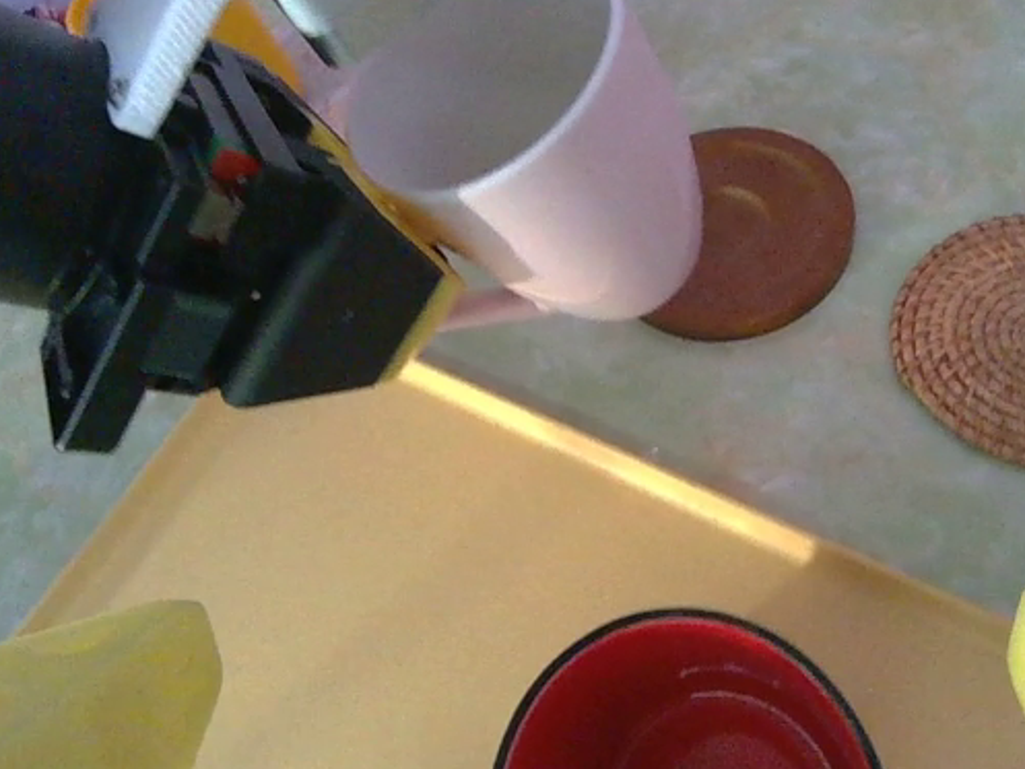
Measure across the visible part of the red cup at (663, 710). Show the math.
Physical span: about 7.6 cm
Edge pixels: (518, 710), (850, 710)
Span in pixels = 850 - 518 = 332 px
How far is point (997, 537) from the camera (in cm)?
26.5
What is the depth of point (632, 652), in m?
0.205
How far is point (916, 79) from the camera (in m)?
0.377
